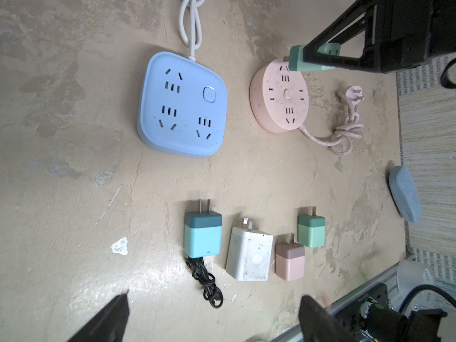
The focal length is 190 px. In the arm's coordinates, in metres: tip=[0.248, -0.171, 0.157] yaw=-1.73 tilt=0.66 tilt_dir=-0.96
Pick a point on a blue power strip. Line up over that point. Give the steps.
Blue power strip: at (183, 97)
Going straight down, the gripper lands at: (154, 214)
Offset right in the image ≈ 0.025 m
Offset up in the image ≈ 0.117 m
Image right, in the arm's axes = (cos(yaw), sin(yaw)) = (cos(-1.73), sin(-1.73)) = (-0.159, -0.987)
Image up, in the arm's axes = (-sin(yaw), cos(yaw)) = (0.987, -0.159)
Move = offset right × image right + offset up × image up = 0.025 × (-0.159, -0.987) + 0.117 × (0.987, -0.159) = (0.112, -0.043) m
New position = tip + move = (0.248, -0.171) + (0.112, -0.043) = (0.360, -0.214) m
Distance to move = √(0.112² + (-0.043)²) = 0.120 m
Lined up before the move (within 0.02 m)? 0.120 ≥ 0.02, so no
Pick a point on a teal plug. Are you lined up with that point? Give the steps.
Teal plug: at (203, 222)
Going straight down, the gripper lands at: (154, 214)
Offset right in the image ≈ 0.049 m
Offset up in the image ≈ -0.011 m
Image right, in the arm's axes = (cos(yaw), sin(yaw)) = (cos(-1.73), sin(-1.73)) = (-0.159, -0.987)
Image up, in the arm's axes = (-sin(yaw), cos(yaw)) = (0.987, -0.159)
Move = offset right × image right + offset up × image up = 0.049 × (-0.159, -0.987) + (-0.011) × (0.987, -0.159) = (-0.019, -0.047) m
New position = tip + move = (0.248, -0.171) + (-0.019, -0.047) = (0.229, -0.218) m
Distance to move = √((-0.019)² + (-0.047)²) = 0.051 m
Lined up (within 0.02 m)? 0.051 ≥ 0.02, so no
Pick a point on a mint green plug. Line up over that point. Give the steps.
Mint green plug: at (311, 226)
Going straight down, the gripper lands at: (154, 214)
Offset right in the image ≈ 0.247 m
Offset up in the image ≈ -0.045 m
Image right, in the arm's axes = (cos(yaw), sin(yaw)) = (cos(-1.73), sin(-1.73)) = (-0.159, -0.987)
Image up, in the arm's axes = (-sin(yaw), cos(yaw)) = (0.987, -0.159)
Move = offset right × image right + offset up × image up = 0.247 × (-0.159, -0.987) + (-0.045) × (0.987, -0.159) = (-0.084, -0.237) m
New position = tip + move = (0.248, -0.171) + (-0.084, -0.237) = (0.164, -0.408) m
Distance to move = √((-0.084)² + (-0.237)²) = 0.251 m
Lined up before the move (within 0.02 m)? 0.251 ≥ 0.02, so no
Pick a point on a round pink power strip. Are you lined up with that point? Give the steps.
Round pink power strip: at (278, 92)
Going straight down, the gripper lands at: (154, 214)
Offset right in the image ≈ 0.175 m
Offset up in the image ≈ 0.151 m
Image right, in the arm's axes = (cos(yaw), sin(yaw)) = (cos(-1.73), sin(-1.73)) = (-0.159, -0.987)
Image up, in the arm's axes = (-sin(yaw), cos(yaw)) = (0.987, -0.159)
Move = offset right × image right + offset up × image up = 0.175 × (-0.159, -0.987) + 0.151 × (0.987, -0.159) = (0.121, -0.197) m
New position = tip + move = (0.248, -0.171) + (0.121, -0.197) = (0.369, -0.368) m
Distance to move = √(0.121² + (-0.197)²) = 0.231 m
Lined up (within 0.02 m)? 0.231 ≥ 0.02, so no
